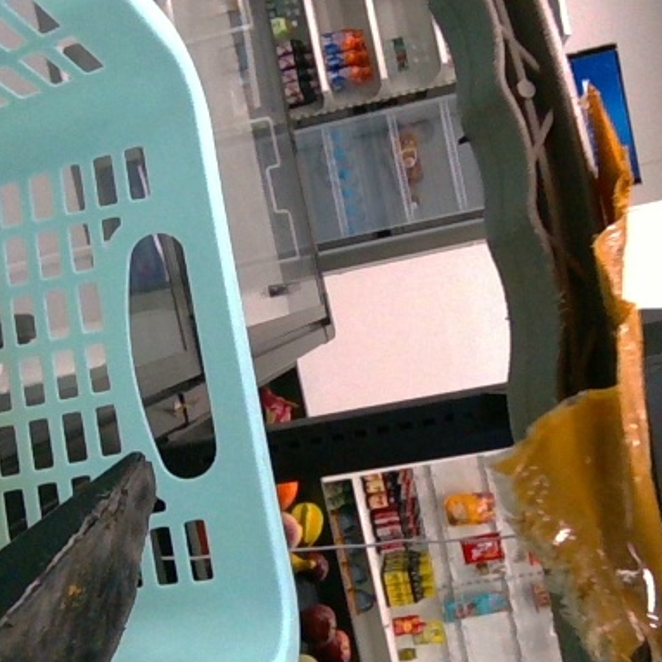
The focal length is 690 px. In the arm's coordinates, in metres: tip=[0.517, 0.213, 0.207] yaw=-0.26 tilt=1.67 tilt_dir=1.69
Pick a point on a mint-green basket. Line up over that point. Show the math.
Mint-green basket: at (38, 261)
Going straight down, the gripper lands at: (425, 481)
Offset right in the image: about -0.062 m
Offset up in the image: about 0.216 m
Image right, in the arm's axes = (cos(yaw), sin(yaw)) = (cos(-0.26), sin(-0.26)) = (0.966, -0.257)
Image up, in the arm's axes = (-sin(yaw), cos(yaw)) = (0.257, 0.966)
Move = offset right * image right + offset up * image up = -0.062 * (0.966, -0.257) + 0.216 * (0.257, 0.966) = (-0.004, 0.225) m
Target = tip + move = (0.517, 0.213) + (-0.004, 0.225) = (0.513, 0.438) m
Length of the move = sqrt((-0.004)^2 + 0.225^2) = 0.225 m
Lined up to begin with (within 0.02 m)? 0.225 >= 0.02, so no
